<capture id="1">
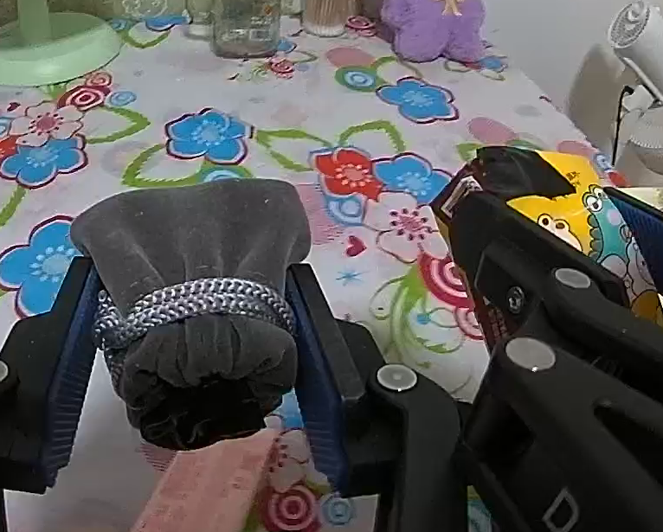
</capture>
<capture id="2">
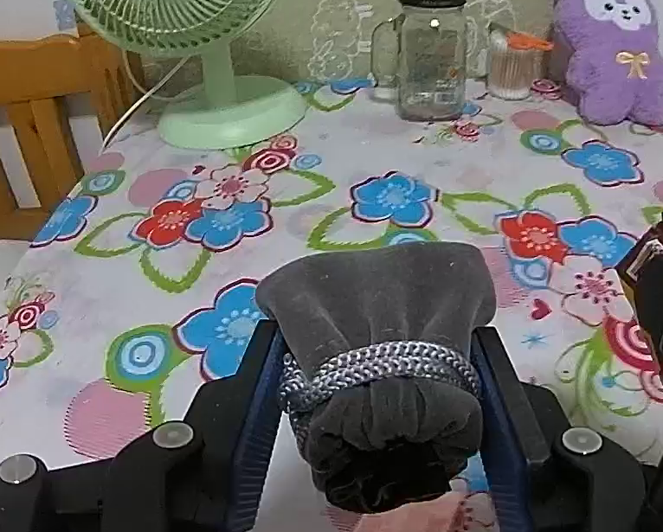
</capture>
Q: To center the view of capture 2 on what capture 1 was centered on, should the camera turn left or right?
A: right
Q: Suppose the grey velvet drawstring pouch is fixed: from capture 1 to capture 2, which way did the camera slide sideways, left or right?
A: left
